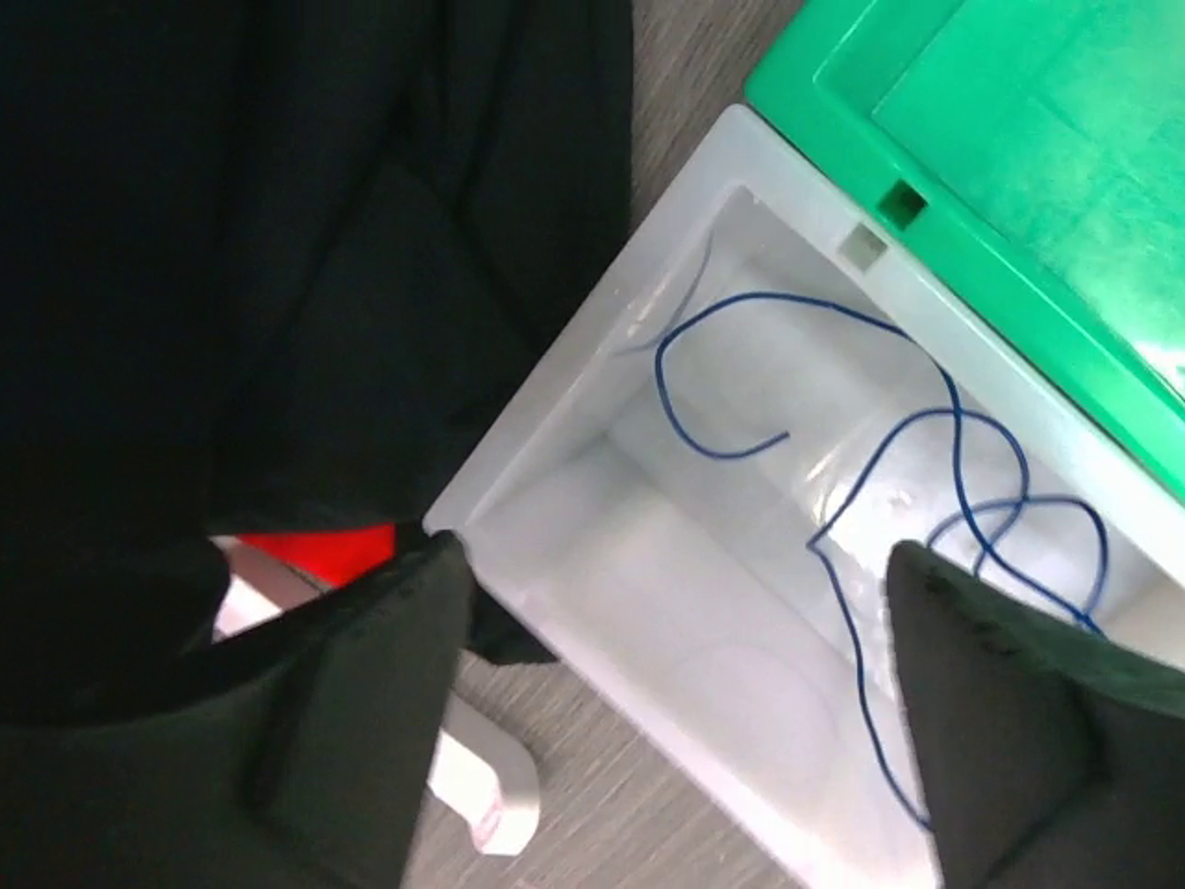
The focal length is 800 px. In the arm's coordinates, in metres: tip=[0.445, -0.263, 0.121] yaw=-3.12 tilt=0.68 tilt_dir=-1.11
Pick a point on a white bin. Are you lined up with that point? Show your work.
White bin: at (636, 538)
Going straight down, the gripper lands at: (783, 428)
Gap right in the picture: about -0.035 m
Gap up in the picture: about -0.027 m
Picture right, in the arm's axes = (cos(yaw), sin(yaw)) = (cos(-3.12), sin(-3.12)) = (-1.000, -0.022)
Picture up, in the arm's axes = (-sin(yaw), cos(yaw)) = (0.022, -1.000)
Move = gap right * picture right + gap up * picture up = -0.035 * (-1.000, -0.022) + (-0.027) * (0.022, -1.000) = (0.034, 0.028) m
Goal = tip + move = (0.445, -0.263) + (0.034, 0.028) = (0.479, -0.235) m
Length of the move = sqrt(0.034^2 + 0.028^2) = 0.044 m
Lined up (within 0.02 m)? 0.044 >= 0.02, so no
